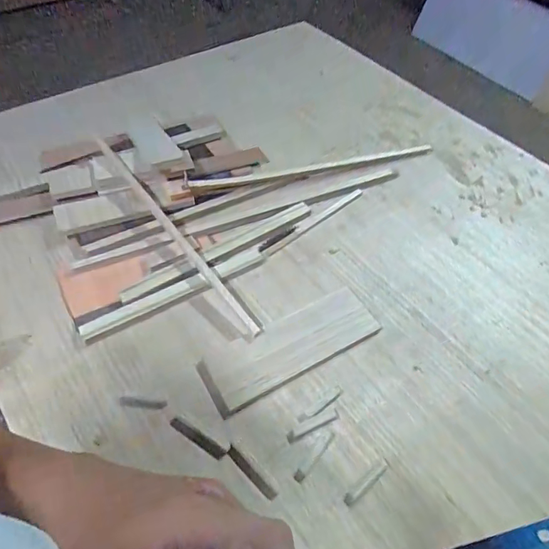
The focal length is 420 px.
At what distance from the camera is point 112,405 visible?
0.64m

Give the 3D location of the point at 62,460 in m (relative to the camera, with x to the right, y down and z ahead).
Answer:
(-0.131, 0.115, 0.263)

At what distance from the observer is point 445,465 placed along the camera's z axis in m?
0.61

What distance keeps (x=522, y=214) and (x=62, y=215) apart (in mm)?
955

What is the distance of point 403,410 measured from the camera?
0.65 meters

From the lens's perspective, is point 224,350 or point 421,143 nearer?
point 224,350

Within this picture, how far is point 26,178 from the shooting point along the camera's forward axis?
2.879ft

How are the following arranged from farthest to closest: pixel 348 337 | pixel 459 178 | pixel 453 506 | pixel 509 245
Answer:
pixel 459 178
pixel 509 245
pixel 348 337
pixel 453 506

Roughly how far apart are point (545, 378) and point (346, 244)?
0.40 metres

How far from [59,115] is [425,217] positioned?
3.223ft

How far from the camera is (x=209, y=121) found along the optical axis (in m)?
0.98

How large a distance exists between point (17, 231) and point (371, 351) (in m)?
0.69

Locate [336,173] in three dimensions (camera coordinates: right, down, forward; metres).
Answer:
(0.140, -0.227, 0.951)

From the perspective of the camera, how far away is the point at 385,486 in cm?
58.1

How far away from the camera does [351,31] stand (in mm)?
985

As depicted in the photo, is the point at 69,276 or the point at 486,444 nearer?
the point at 486,444

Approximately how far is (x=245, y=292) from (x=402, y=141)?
1.772 ft

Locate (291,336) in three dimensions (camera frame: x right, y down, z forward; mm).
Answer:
(27, 103, 702)

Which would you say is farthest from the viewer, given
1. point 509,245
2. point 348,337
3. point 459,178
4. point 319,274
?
point 459,178

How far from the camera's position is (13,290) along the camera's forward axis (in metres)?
0.74

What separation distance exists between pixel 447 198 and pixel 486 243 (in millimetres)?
133

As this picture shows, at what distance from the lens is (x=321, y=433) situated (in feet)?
2.05

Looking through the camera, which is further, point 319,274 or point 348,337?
point 319,274
